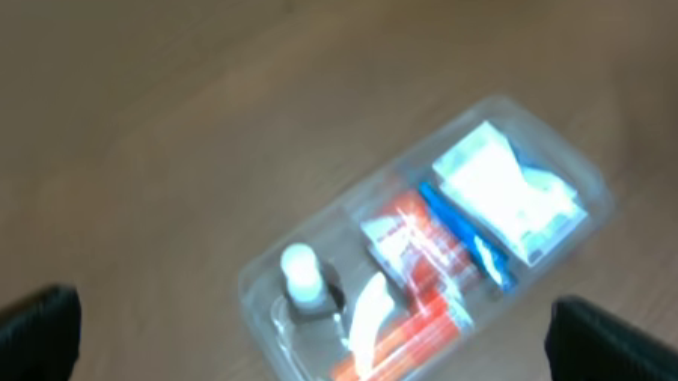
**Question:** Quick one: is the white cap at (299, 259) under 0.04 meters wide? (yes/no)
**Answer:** Yes

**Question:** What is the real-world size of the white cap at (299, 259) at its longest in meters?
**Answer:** Estimated 0.052 meters.

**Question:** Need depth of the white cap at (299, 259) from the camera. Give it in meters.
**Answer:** Approximately 0.398 meters.

